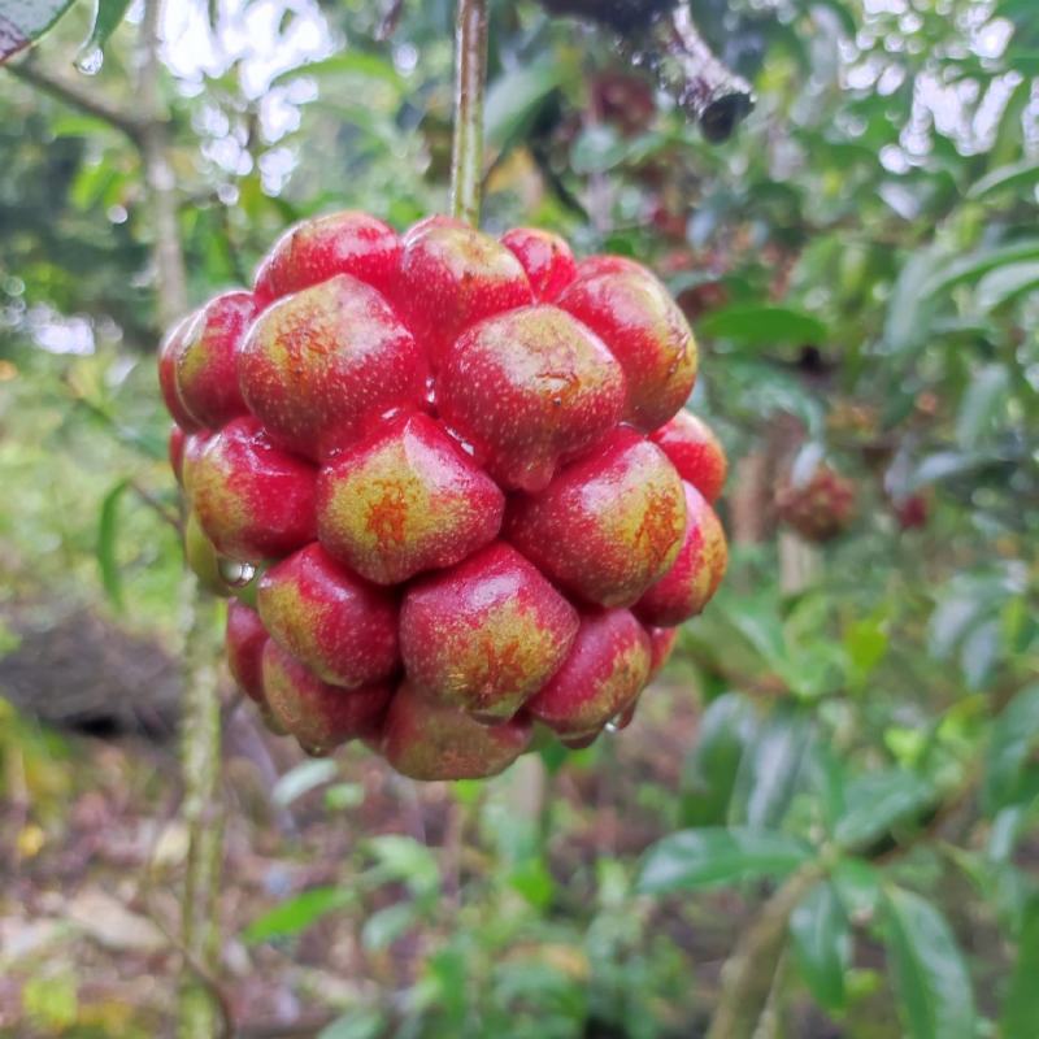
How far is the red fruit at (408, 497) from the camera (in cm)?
13.5
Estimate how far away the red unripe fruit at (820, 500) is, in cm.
35.2
